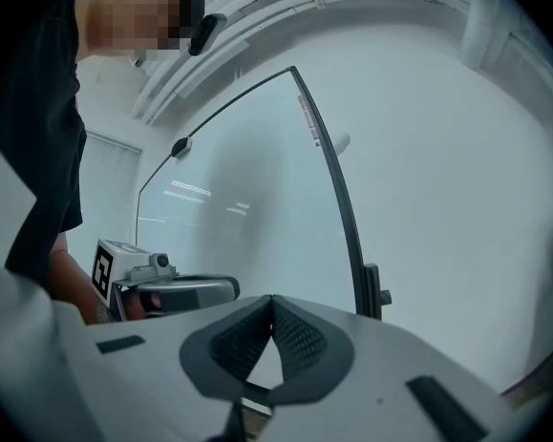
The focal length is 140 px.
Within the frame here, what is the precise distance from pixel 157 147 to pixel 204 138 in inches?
58.41

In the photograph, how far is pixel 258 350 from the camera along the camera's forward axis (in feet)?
0.255

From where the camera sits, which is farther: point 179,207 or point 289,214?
point 179,207

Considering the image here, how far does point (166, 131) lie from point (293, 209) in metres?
2.102

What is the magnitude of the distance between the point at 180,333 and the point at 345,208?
9.95 inches

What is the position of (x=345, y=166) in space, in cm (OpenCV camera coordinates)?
(17.3, -13.7, 33.4)

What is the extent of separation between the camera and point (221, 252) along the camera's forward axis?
34.8 centimetres

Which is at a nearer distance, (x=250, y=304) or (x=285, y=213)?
(x=250, y=304)

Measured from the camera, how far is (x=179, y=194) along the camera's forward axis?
491 mm

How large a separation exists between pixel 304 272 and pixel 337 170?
0.194 m

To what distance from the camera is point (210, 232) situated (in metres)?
0.376

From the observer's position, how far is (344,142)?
338mm

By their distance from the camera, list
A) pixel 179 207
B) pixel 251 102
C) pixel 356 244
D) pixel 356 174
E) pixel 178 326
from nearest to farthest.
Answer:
1. pixel 178 326
2. pixel 356 244
3. pixel 356 174
4. pixel 251 102
5. pixel 179 207

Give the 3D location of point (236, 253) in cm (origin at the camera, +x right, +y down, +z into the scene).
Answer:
(-9.4, 7.6, 32.5)

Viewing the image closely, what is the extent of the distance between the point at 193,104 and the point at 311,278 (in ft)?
7.095

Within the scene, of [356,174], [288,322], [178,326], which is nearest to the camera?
[178,326]

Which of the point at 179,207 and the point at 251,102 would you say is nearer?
the point at 251,102

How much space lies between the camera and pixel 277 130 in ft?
1.037

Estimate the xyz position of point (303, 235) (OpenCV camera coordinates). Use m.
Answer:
(0.049, 0.026, 0.260)

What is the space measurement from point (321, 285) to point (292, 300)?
6.47 inches

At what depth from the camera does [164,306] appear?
0.107 metres

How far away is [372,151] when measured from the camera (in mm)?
334

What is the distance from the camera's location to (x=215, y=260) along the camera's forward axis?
35.5 centimetres
